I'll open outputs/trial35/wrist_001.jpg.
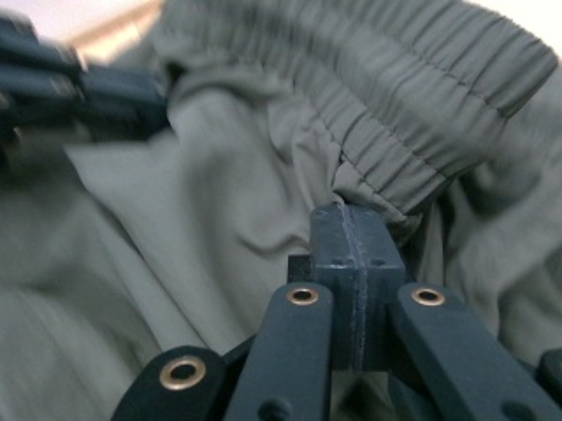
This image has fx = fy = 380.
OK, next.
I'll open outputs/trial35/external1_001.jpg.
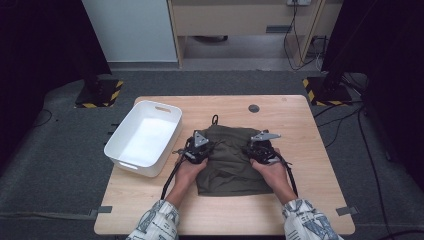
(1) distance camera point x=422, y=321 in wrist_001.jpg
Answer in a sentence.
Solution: Point x=422, y=321 in wrist_001.jpg is at a depth of 62 mm.
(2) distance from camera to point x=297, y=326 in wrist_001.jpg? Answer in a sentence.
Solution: Along the camera's viewing axis, point x=297, y=326 in wrist_001.jpg is 62 mm out.
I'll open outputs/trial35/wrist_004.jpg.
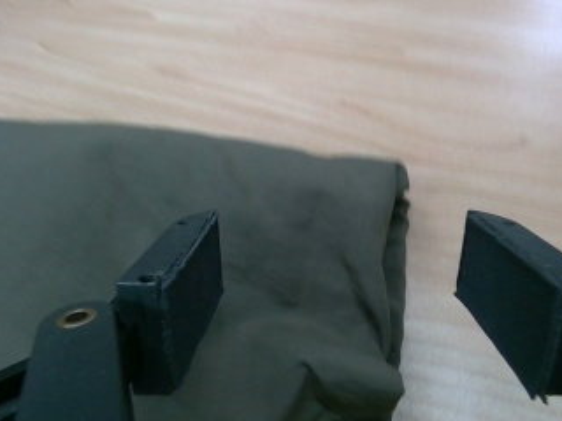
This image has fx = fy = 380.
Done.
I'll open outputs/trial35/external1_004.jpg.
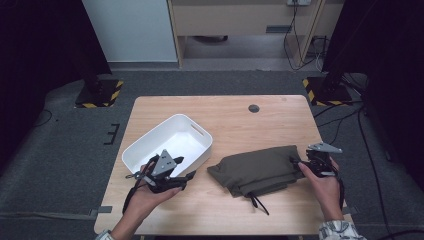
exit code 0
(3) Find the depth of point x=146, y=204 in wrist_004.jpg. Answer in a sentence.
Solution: Point x=146, y=204 in wrist_004.jpg has a depth from the camera of 102 mm.
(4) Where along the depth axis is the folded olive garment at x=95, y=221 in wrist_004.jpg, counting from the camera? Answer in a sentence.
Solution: The estimated depth of the folded olive garment at x=95, y=221 in wrist_004.jpg from the camera is 98 mm.
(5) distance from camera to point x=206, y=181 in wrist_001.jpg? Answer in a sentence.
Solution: The picture puts point x=206, y=181 in wrist_001.jpg at a depth of 125 mm.
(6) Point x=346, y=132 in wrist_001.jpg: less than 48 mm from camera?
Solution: No
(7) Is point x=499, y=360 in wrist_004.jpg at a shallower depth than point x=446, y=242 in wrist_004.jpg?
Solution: Yes
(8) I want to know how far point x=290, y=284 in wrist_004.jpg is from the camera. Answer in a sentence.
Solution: Measured from the camera, point x=290, y=284 in wrist_004.jpg is 97 mm away.
